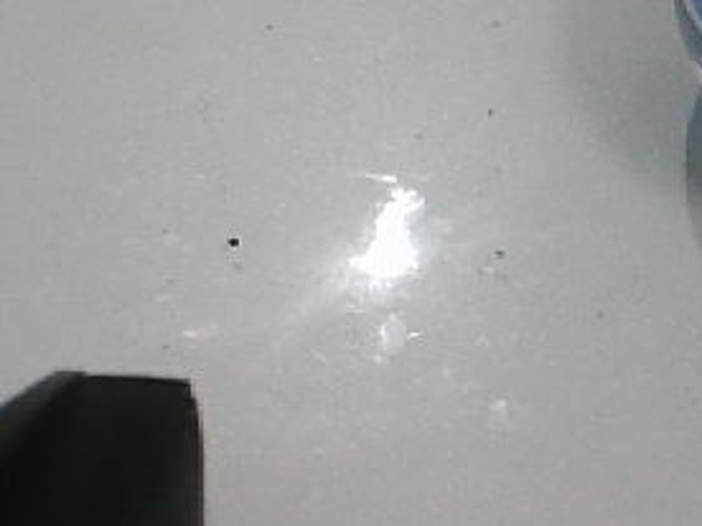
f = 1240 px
How much farther than the point at 654,471 is the point at 75,102 from the camera?
Answer:
0.084 m
Find the real distance, not the image one, between the point at 654,471 and the point at 632,3.
Answer:
0.165 m
What's the spatial distance between the point at 342,255 and the point at 621,323?
Answer:
0.084 m
How far is the point at 342,255 from where the picture was taken?
Answer:
0.367 m
i need the depth for the point at 438,359
Answer:
0.347 m
Say which is nearer to the lens: the point at 621,323 or the point at 632,3.
Answer:
The point at 621,323
